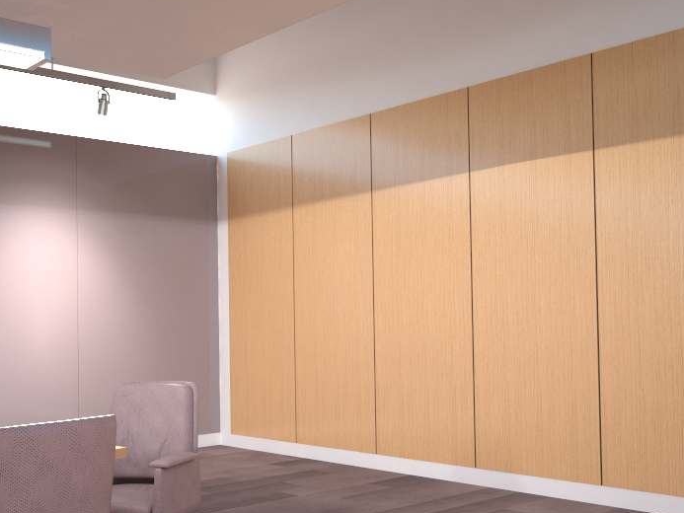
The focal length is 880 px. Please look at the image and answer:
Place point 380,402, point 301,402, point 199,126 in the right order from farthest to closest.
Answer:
point 199,126 > point 301,402 > point 380,402

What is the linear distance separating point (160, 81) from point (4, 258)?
2.43 meters

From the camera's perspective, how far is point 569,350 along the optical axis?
597cm

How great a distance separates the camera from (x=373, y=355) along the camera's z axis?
292 inches

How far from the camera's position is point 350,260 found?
7.68 meters

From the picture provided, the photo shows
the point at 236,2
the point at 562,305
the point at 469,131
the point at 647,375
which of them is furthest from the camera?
the point at 469,131

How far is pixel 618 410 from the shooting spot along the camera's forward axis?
567cm

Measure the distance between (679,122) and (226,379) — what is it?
5322 millimetres

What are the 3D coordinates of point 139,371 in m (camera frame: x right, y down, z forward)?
(-1.98, 1.13, 8.55)

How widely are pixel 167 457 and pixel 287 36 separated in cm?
538

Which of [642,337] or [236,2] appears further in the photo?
[642,337]

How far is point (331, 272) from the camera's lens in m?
7.88

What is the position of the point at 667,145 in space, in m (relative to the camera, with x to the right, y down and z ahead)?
(2.05, -0.70, 5.51)

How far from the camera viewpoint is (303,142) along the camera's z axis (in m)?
8.24

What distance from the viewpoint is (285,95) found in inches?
334

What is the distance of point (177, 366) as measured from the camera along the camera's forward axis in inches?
348

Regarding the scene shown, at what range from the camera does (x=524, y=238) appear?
20.7ft

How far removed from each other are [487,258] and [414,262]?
757 mm

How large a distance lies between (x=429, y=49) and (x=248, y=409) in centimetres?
396

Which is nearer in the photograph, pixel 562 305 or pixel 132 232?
pixel 562 305

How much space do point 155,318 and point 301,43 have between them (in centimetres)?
302

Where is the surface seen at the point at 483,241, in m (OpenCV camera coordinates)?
(1.06, -0.11, 6.58)

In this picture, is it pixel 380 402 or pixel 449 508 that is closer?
pixel 449 508
